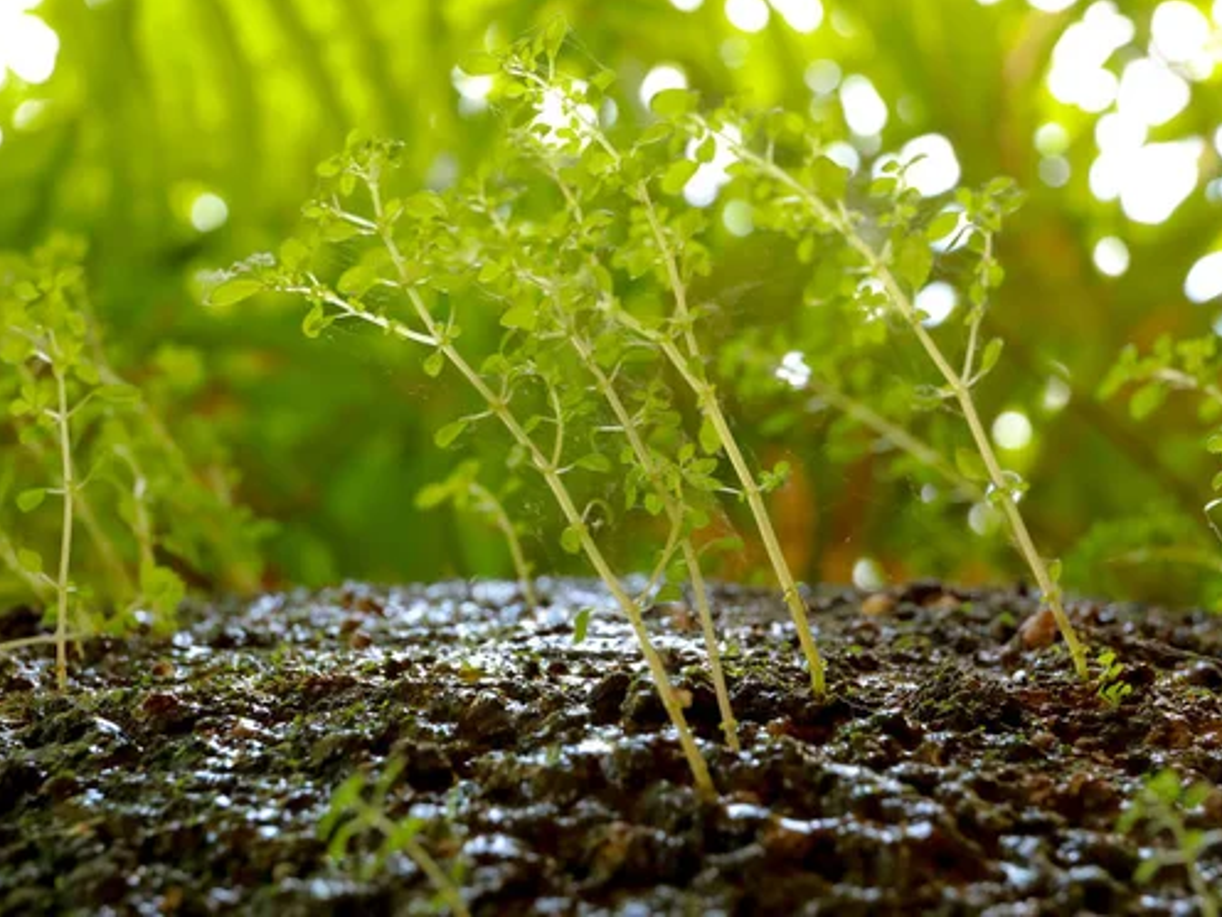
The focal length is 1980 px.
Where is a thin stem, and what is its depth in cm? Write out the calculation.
Position in the image: (949, 385)
Edge pixels: (728, 139), (1087, 676)
Apparent span = sqrt((1087 - 728)^2 + (676 - 139)^2) = 646 px
Physical span ≈ 7.8 cm
Distance from the camera = focal length * physical span / apparent span = 1980 * 7.8 / 646 = 23.9 cm
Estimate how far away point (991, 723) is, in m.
0.229
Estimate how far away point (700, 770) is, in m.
0.206
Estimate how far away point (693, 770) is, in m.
0.208
